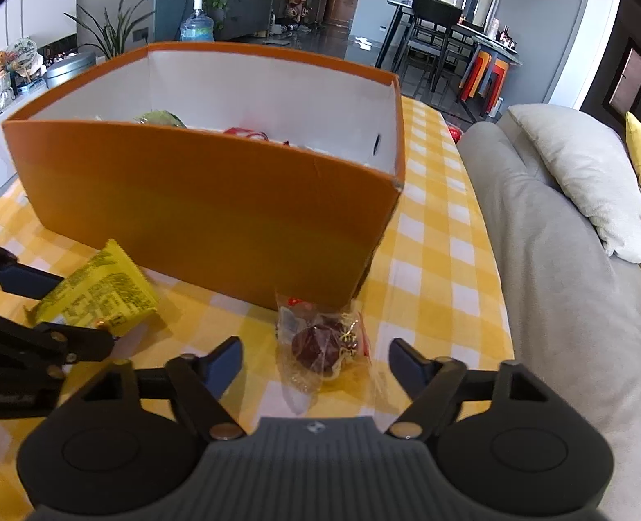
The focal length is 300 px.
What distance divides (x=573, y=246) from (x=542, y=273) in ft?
0.280

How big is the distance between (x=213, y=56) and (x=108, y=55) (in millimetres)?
1762

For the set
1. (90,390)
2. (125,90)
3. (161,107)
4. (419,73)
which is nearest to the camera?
(90,390)

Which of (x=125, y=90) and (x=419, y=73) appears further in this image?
(x=419, y=73)

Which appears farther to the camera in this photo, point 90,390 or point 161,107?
point 161,107

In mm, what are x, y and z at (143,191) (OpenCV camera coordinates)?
(-96, -38, 145)

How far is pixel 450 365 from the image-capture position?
0.089 meters

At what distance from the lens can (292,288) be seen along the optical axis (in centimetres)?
17.8

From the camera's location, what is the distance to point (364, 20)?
11.341ft

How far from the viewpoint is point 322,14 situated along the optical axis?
421.7 cm

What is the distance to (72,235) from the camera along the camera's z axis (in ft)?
0.643

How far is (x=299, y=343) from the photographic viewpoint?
0.529ft

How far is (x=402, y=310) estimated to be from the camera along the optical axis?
21.7 centimetres

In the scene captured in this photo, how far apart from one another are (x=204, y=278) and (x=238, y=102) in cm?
22.6

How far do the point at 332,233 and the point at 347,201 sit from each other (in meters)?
0.019

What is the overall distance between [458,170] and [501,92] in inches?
108.33

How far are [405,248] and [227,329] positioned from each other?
163 mm

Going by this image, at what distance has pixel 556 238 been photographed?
0.388 metres

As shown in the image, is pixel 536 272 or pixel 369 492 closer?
pixel 369 492

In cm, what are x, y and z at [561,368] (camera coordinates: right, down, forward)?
(29.6, 12.9, 27.1)

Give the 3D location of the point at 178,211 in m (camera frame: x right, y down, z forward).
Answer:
(-0.076, -0.027, 0.151)

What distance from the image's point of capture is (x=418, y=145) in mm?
419

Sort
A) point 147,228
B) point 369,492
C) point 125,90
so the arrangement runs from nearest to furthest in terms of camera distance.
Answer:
point 369,492
point 147,228
point 125,90
